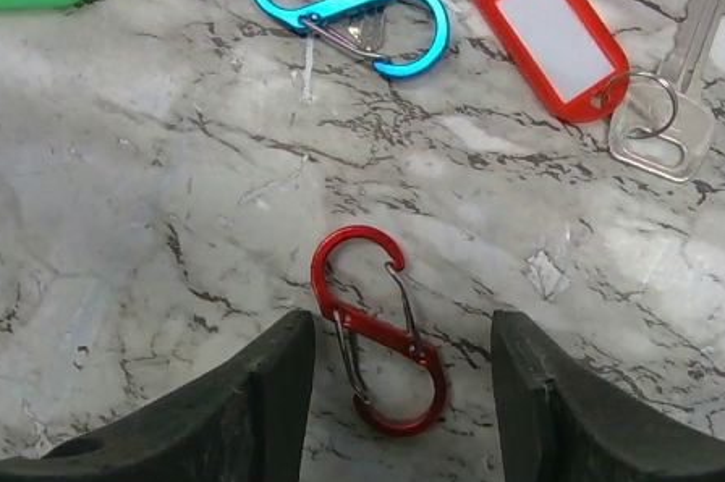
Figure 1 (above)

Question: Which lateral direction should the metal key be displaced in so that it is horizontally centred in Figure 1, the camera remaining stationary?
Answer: left

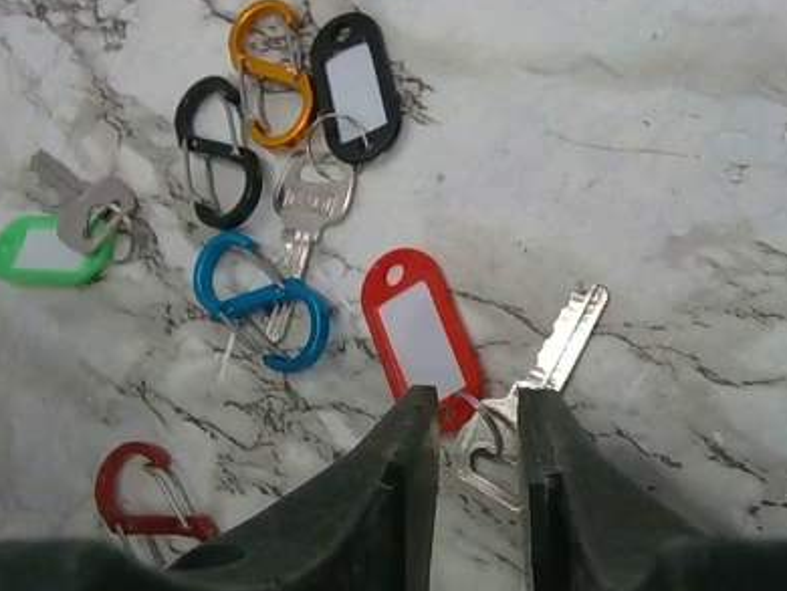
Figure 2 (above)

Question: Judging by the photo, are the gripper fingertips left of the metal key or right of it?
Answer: left

